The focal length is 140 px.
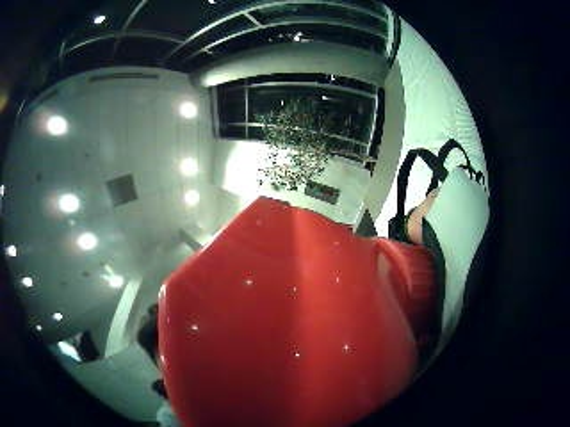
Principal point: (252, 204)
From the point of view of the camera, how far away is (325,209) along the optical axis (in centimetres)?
267.1

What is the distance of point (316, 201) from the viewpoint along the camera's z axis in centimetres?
273.2
